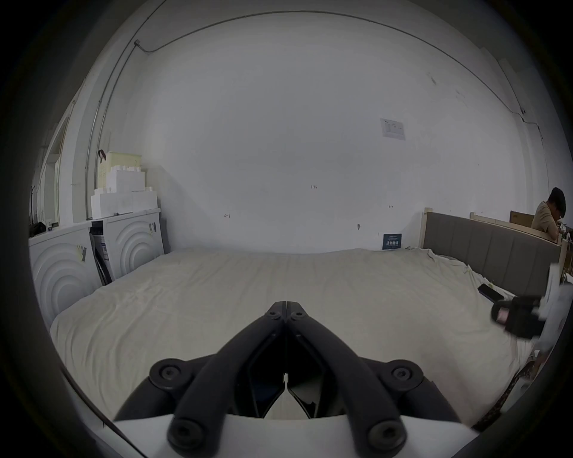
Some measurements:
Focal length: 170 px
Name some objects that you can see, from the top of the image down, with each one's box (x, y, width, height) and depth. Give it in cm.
white foam block: [131, 191, 26, 21], 99.2 cm
dark blue box: [382, 234, 20, 16], 118.8 cm

